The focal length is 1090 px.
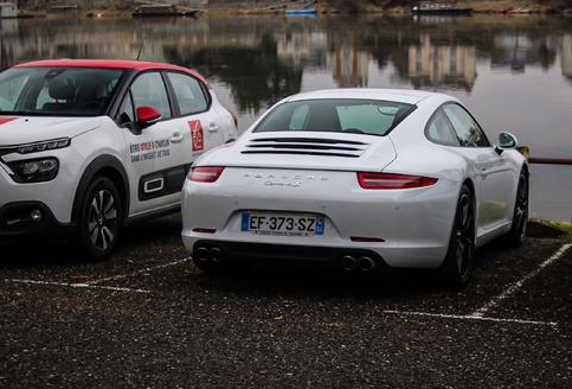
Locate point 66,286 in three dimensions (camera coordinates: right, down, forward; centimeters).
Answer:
(-149, 63, 746)

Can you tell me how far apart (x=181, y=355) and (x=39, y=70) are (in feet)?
15.0

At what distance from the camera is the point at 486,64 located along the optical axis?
5773 centimetres

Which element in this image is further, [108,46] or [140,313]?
[108,46]

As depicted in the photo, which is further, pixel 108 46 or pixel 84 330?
pixel 108 46

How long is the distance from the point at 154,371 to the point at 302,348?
0.86 meters

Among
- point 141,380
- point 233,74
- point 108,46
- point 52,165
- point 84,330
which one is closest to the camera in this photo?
point 141,380

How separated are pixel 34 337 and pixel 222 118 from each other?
493 cm

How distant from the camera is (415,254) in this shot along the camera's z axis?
6.86 meters

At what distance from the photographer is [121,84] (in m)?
9.20

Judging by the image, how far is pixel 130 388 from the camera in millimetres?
5125

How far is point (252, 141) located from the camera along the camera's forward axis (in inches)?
293

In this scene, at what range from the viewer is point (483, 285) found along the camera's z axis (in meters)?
7.62

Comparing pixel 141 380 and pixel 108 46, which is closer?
pixel 141 380

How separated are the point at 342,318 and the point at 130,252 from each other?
2995mm

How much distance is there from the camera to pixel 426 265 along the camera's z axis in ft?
22.9

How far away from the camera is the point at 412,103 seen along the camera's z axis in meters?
7.80

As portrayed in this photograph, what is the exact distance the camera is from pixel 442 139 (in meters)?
7.77

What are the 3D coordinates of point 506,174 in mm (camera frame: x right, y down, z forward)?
(1798, -160, 8880)

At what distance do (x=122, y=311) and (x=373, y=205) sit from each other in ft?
5.48

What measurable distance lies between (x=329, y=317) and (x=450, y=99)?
270 cm

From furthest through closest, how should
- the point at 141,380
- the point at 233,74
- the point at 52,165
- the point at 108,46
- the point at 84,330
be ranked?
the point at 108,46 → the point at 233,74 → the point at 52,165 → the point at 84,330 → the point at 141,380

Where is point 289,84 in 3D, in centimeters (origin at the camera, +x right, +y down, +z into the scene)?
(15, -475, 4730)
